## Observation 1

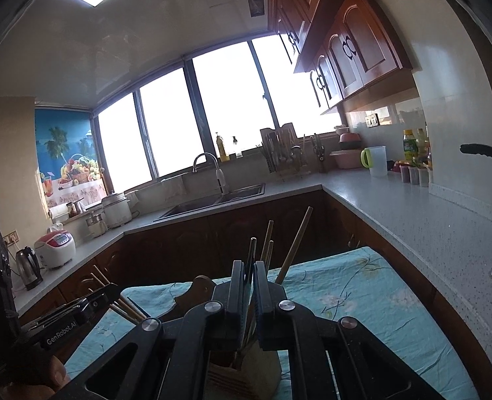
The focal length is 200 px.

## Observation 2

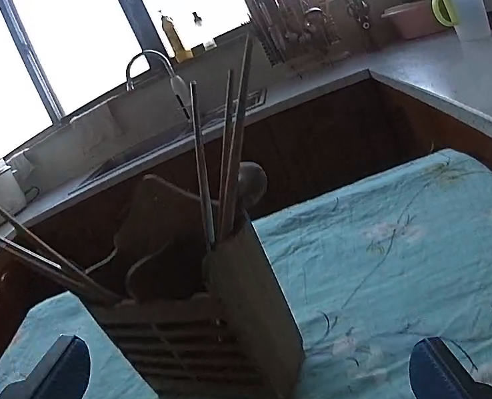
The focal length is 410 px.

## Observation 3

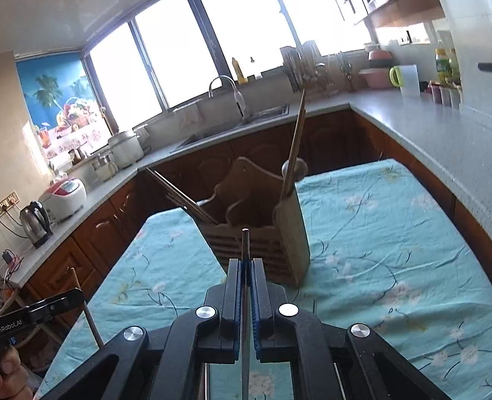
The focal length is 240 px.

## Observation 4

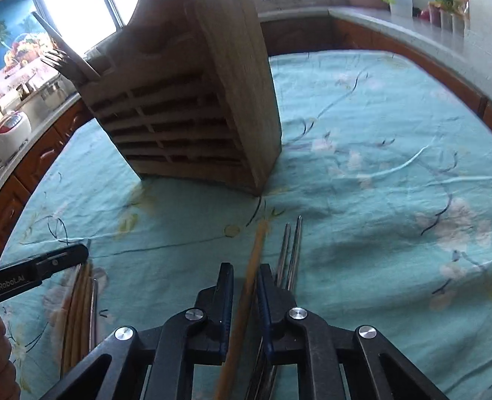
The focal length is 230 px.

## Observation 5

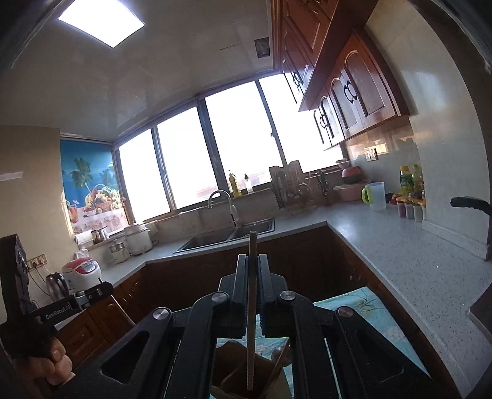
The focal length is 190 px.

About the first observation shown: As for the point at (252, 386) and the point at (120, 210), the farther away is the point at (120, 210).
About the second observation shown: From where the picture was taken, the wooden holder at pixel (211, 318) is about 0.3 m away.
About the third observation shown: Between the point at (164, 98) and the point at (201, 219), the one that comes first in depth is the point at (201, 219).
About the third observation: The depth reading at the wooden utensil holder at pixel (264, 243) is 0.3 m.
